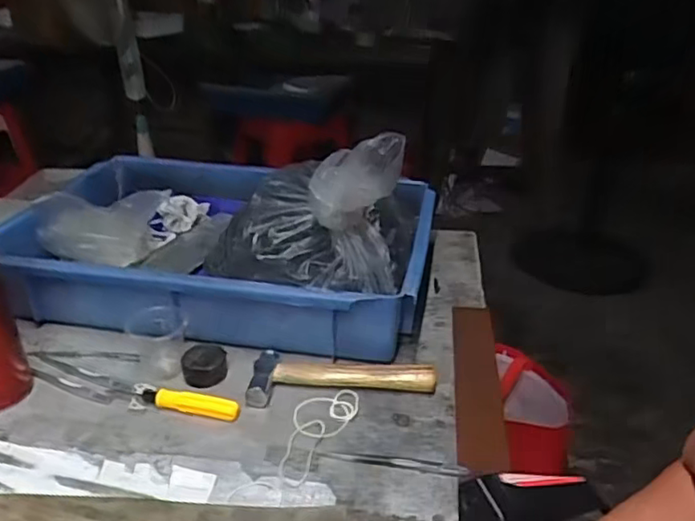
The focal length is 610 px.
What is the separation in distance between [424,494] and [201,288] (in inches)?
10.04

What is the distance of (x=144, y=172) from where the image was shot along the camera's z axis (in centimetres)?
82.7

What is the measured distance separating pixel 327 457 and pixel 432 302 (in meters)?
0.240

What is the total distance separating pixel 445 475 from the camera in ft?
1.449

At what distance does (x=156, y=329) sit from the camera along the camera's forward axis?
0.569 m

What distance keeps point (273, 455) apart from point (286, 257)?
0.165 m

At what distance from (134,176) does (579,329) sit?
1417 mm

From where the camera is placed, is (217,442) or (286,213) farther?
(286,213)

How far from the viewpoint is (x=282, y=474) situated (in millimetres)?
445

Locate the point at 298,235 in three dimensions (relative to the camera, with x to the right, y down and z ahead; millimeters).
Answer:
(-43, -22, 537)

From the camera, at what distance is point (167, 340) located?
1.859ft

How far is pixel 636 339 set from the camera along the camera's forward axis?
72.73 inches

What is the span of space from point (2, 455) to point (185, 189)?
17.54 inches

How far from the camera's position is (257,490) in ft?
1.422

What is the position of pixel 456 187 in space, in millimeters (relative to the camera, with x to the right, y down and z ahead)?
(468, -312, 2614)

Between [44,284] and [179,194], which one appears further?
[179,194]

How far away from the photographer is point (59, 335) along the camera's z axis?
23.56 inches

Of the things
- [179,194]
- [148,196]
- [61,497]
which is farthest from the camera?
[179,194]

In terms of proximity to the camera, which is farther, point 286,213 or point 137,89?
point 137,89

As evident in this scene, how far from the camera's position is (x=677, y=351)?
183.2cm

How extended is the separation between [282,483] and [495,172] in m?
2.354

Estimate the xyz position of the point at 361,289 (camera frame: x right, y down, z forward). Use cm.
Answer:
(1.2, 2.5, 52.3)

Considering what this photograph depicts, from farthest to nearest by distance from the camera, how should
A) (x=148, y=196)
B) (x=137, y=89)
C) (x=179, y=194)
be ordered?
(x=137, y=89), (x=179, y=194), (x=148, y=196)
